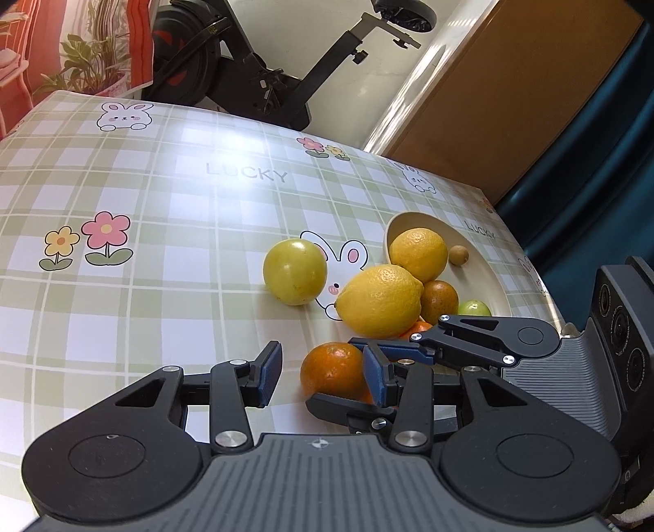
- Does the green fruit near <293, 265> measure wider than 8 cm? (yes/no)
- no
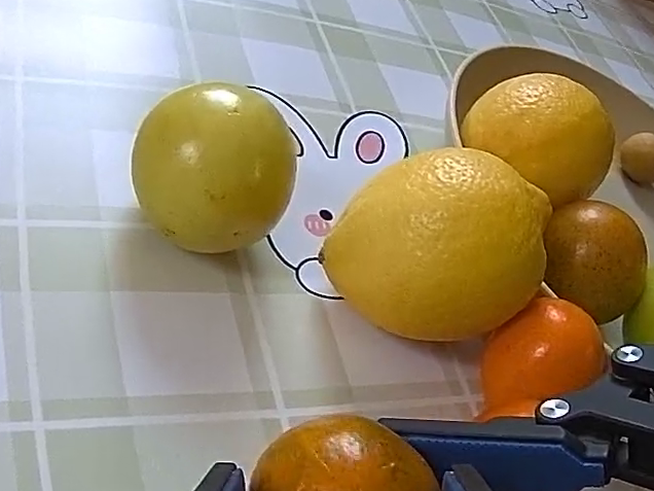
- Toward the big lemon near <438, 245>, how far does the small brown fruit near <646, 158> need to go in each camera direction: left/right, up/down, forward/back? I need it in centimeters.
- 12.3 cm to the left, then 5.5 cm down, then 14.8 cm back
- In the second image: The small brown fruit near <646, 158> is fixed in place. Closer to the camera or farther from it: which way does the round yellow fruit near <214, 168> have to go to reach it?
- farther
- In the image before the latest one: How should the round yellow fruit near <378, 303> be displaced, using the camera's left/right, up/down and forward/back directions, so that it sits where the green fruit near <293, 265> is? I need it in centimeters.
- 5.7 cm to the left, then 2.6 cm up, then 0.6 cm back
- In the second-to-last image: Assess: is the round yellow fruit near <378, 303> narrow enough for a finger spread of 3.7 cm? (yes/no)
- no
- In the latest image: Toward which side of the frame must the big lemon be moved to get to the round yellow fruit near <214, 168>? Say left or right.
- left
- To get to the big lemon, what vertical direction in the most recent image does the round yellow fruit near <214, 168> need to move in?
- down
